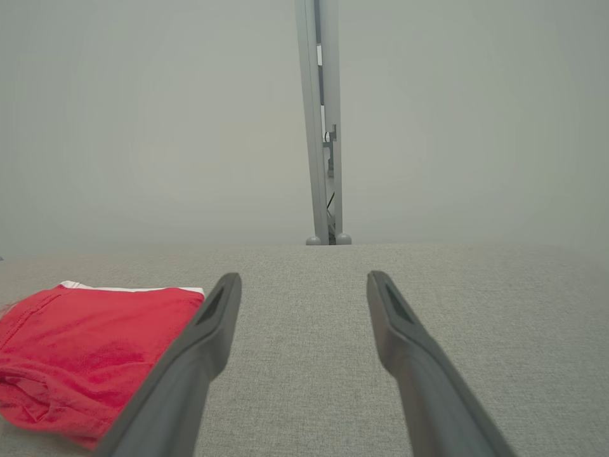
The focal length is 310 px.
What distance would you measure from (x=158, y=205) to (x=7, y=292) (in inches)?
15.67

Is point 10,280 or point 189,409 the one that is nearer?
point 189,409

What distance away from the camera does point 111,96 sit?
0.696 metres

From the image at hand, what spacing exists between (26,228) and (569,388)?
1179 mm

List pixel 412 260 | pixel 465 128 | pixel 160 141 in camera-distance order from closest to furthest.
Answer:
pixel 412 260 → pixel 465 128 → pixel 160 141

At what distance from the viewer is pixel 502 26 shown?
1.935 ft

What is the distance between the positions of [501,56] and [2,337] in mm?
831

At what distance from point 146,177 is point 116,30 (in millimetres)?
301

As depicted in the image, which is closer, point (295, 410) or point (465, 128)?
point (295, 410)

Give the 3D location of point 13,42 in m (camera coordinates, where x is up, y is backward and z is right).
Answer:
(0.397, -0.658, -0.621)

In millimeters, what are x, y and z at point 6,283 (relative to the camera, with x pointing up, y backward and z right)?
(-85, -467, -469)

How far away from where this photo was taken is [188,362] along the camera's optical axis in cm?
6.8

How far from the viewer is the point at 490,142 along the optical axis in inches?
26.57

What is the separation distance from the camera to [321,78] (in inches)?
26.32

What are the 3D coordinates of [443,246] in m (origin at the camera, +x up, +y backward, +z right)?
(-0.027, -0.469, 0.207)

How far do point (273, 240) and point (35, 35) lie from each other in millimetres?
671

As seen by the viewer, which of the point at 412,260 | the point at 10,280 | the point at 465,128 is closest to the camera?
the point at 412,260

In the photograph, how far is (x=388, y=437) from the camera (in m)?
0.210

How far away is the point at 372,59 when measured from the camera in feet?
2.088

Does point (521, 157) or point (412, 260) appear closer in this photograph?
point (412, 260)

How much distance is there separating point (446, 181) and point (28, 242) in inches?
44.83

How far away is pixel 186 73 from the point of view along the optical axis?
66.8cm

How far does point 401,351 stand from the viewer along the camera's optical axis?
7.5 cm
